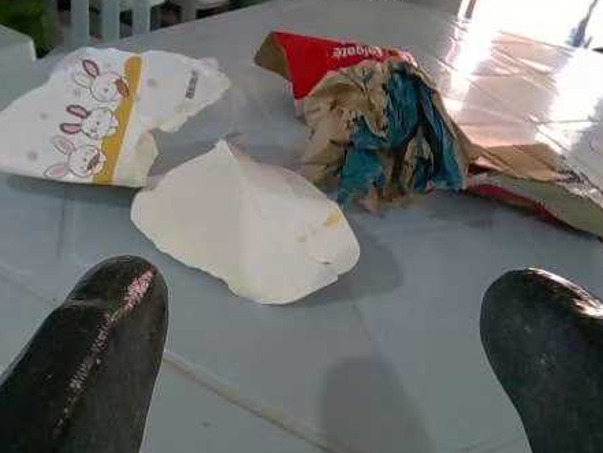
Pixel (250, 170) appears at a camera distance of 0.224 metres.
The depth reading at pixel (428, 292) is 0.226 metres.
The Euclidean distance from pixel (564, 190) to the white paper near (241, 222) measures 0.164 metres.
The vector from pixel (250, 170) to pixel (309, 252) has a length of 0.047 metres.
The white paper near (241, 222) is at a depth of 0.207 metres.
